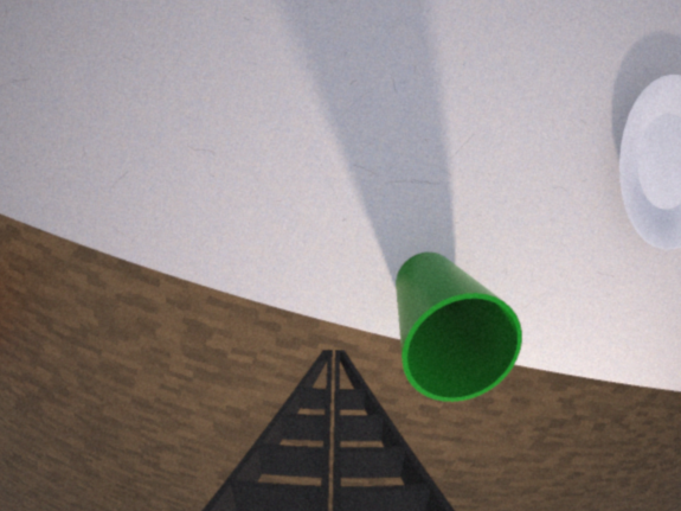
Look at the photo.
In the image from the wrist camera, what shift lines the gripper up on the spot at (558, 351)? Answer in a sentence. Correction is 8.3 inches to the right and 4.8 inches down.
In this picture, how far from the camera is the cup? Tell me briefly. About 11.1 inches.
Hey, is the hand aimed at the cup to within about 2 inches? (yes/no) no
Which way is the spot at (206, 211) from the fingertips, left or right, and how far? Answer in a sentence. I'd say 3.9 inches to the left.
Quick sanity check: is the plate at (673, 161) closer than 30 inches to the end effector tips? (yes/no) yes
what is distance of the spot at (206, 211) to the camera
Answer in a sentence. That's 12.0 inches.
